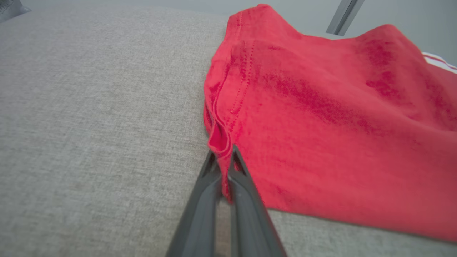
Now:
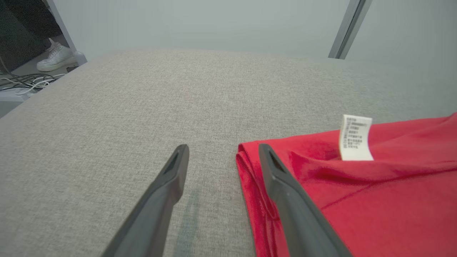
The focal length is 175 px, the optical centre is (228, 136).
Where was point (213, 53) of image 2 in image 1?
[189, 12]
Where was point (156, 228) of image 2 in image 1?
on the gripper
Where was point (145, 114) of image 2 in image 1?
[63, 97]
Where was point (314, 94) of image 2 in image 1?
hidden
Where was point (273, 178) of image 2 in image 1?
on the gripper
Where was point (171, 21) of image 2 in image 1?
out of view
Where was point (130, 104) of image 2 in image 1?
[44, 81]
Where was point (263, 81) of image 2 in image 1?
hidden
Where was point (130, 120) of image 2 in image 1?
[35, 108]
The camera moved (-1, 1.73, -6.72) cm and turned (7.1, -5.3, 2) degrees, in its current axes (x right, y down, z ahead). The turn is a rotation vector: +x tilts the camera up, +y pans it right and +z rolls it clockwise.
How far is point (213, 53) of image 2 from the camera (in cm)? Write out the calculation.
Match in image 1: (189, 12)
Lens distortion: small
Without the rotation = (189, 12) rotated by (-7.1, 5.3, -2) degrees = (204, 45)
Shift in x = 204 − 213 = -9 px, too small to triangulate
Depth by eye ≈ 34.6 cm
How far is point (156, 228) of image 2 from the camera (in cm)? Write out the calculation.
Match in image 1: it moves with the camera, so can't triangulate
Depth by eye ≈ 6.2 cm
